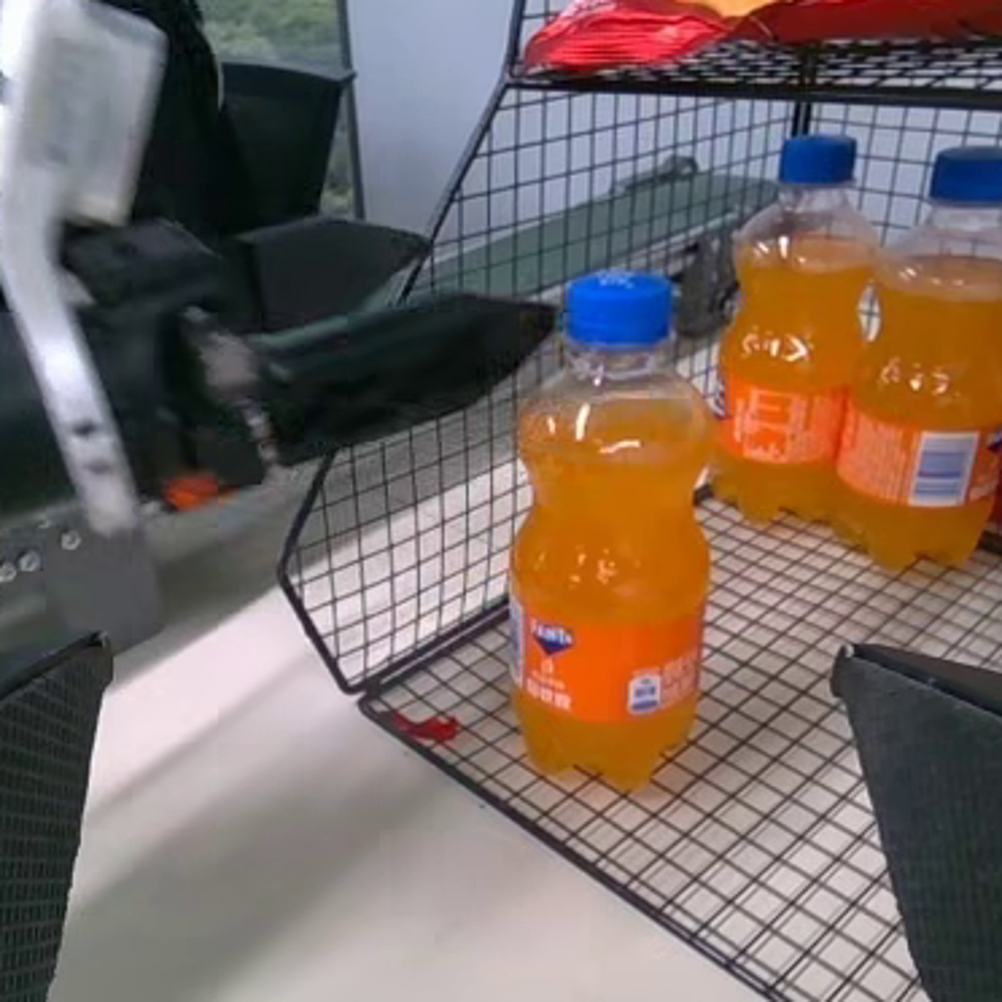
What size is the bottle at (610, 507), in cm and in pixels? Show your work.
Actual span ≈ 15.6 cm
Edge pixels: (606, 776), (615, 273)
Span in pixels = √((615 − 606)² + (776 − 273)²) = 503 px
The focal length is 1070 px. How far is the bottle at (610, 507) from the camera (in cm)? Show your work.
Depth = focal length × actual span / span in pixels = 1070 × 15.6 / 503 = 33.2 cm
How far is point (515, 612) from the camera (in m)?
0.331
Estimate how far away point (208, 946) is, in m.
0.314
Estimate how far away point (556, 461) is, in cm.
29.7
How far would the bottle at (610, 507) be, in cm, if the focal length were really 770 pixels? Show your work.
Depth = focal length × actual span / span in pixels = 770 × 15.6 / 503 = 23.9 cm
